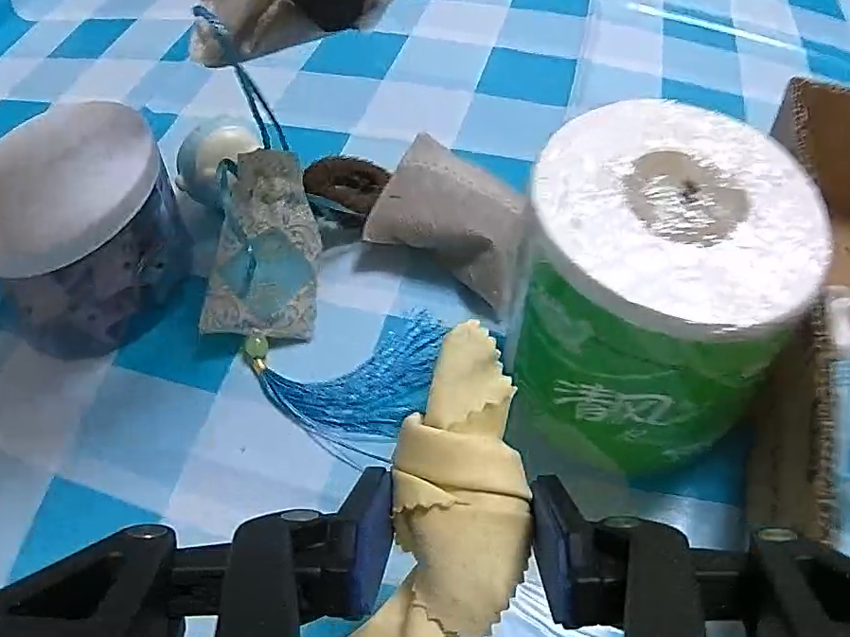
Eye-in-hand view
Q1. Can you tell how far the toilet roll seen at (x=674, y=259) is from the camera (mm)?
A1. 190 millimeters

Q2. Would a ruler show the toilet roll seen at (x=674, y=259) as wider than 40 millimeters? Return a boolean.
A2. true

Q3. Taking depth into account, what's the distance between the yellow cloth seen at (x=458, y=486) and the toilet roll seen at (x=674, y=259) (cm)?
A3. 9.3 centimeters

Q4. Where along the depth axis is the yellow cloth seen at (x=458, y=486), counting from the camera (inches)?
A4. 5.5 inches

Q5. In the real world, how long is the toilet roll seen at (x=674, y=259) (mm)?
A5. 130 millimeters

